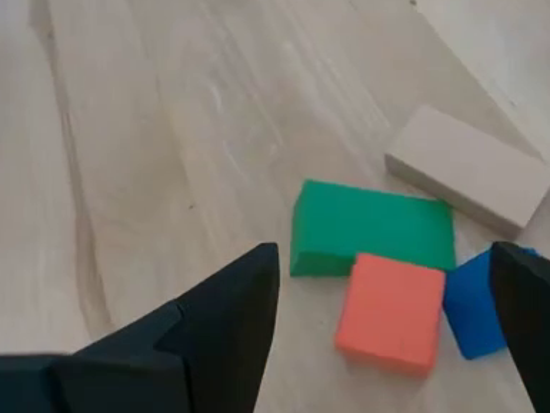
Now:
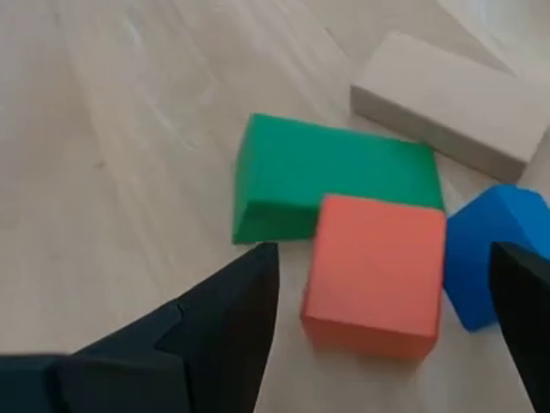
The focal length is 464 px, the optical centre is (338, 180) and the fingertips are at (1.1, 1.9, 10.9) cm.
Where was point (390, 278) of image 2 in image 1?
[400, 321]
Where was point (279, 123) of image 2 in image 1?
[326, 188]
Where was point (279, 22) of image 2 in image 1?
[333, 86]
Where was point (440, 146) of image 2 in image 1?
[456, 205]
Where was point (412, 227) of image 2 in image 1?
[419, 282]
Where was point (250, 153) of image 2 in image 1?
[303, 213]
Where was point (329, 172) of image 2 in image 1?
[364, 228]
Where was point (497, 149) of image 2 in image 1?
[499, 215]
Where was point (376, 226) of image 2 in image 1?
[393, 280]
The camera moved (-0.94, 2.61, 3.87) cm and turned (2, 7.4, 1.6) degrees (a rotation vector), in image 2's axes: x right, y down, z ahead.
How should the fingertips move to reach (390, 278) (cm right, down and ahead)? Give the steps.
Same point in image 1: (400, 321)
Lens distortion: small
With the camera's turn undone = (400, 321) rotated by (-2, -7.4, -1.6) degrees = (344, 337)
Shift in y = 337 - 278 = 59 px
Pixels from centre = 337 - 180 = 157 px
Depth = (focal length * move down - pixels from centre * move ahead) / shift = (464 * 2.61 - 157 * 3.87) / 59 = (1211.04 - 607.59) / 59 = 603.45 / 59 = 10.2 cm
Right of the camera = (x - centre x) * depth / focal length = (390 - 338) * 10.2 / 464 = 1.1 cm
Down from the camera = (y - centre y) * depth / focal length = (278 - 180) * 10.2 / 464 = 2.2 cm
Offset = (right, down, depth) - fingertips = (1.1, 2.2, 10.2) - (1.1, 1.9, 10.9) = (0.0, 0.3, -0.7) cm
If I closed now, would that point be between the fingertips? yes
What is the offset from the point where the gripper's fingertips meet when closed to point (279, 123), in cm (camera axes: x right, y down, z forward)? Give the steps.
Same point in image 1: (326, 188)
Lens distortion: small
With the camera's turn undone = (326, 188) rotated by (-2, -7.4, -1.6) degrees = (266, 206)
Shift in y = 206 - 123 = 83 px
Pixels from centre = 206 - 180 = 26 px
Depth = (focal length * move down - pixels from centre * move ahead) / shift = (464 * 2.61 - 26 * 3.87) / 83 = (1211.04 - 100.62) / 83 = 1110.42 / 83 = 13.4 cm
Right of the camera = (x - centre x) * depth / focal length = (279 - 338) * 13.4 / 464 = -1.7 cm
Down from the camera = (y - centre y) * depth / focal length = (123 - 180) * 13.4 / 464 = -1.6 cm
Offset = (right, down, depth) - fingertips = (-1.7, -1.6, 13.4) - (1.1, 1.9, 10.9) = (-2.8, -3.5, 2.5) cm
If I closed now, would that point be between the fingertips? no
